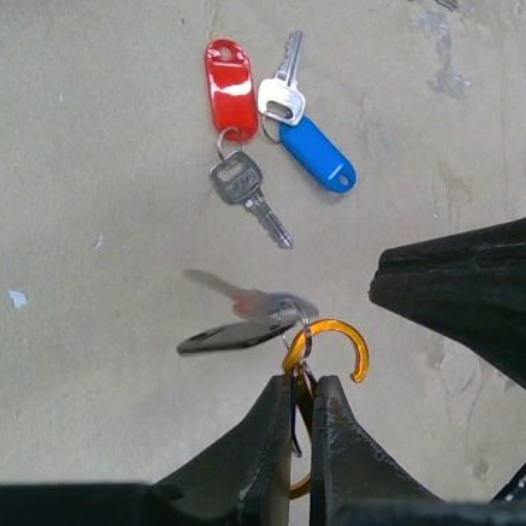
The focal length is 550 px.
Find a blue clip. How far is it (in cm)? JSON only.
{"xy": [304, 141], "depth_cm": 27.5}
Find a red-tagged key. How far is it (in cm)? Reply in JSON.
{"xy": [234, 109], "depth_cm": 25.7}
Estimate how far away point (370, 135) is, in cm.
30.7
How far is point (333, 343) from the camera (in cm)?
28.7
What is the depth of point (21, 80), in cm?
21.2
